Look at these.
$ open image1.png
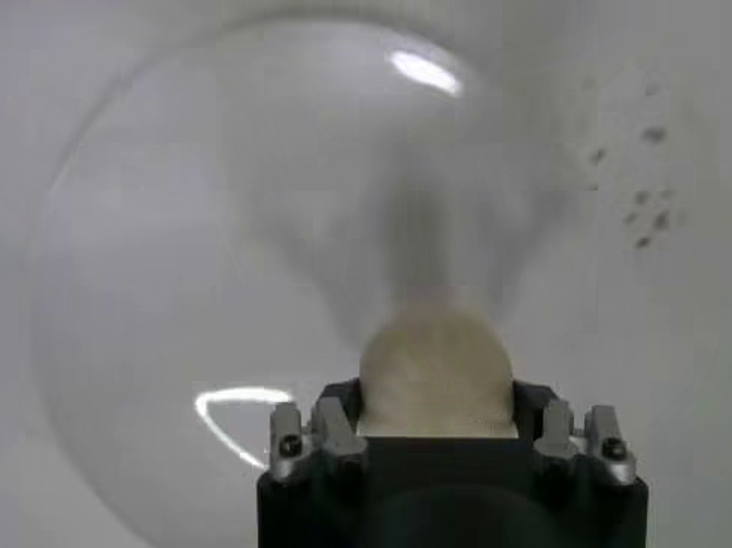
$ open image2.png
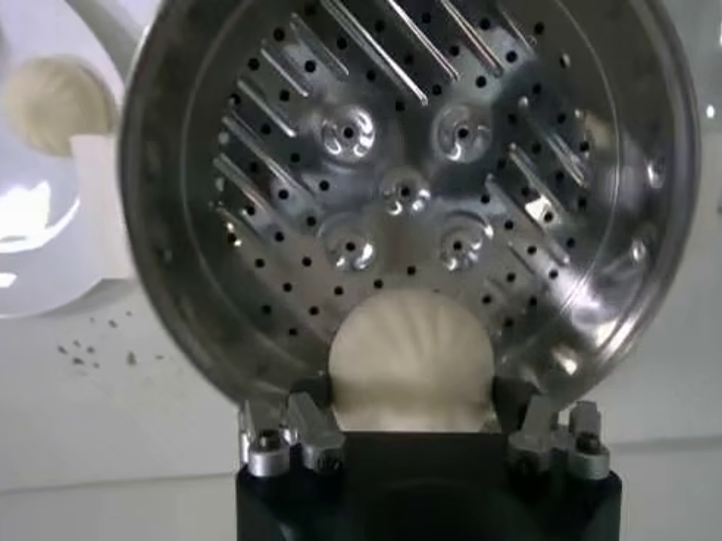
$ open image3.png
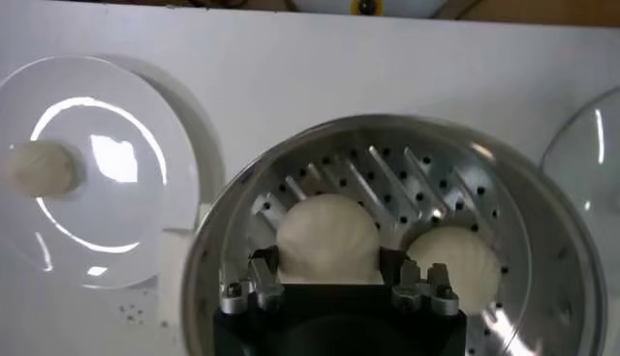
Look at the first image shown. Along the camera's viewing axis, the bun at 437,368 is twenty-one centimetres out.
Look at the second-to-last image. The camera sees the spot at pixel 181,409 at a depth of fifty-two centimetres.
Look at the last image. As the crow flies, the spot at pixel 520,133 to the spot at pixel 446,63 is thirteen centimetres.
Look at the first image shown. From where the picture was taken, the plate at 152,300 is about thirty centimetres away.
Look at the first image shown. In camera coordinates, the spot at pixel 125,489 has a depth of thirty centimetres.
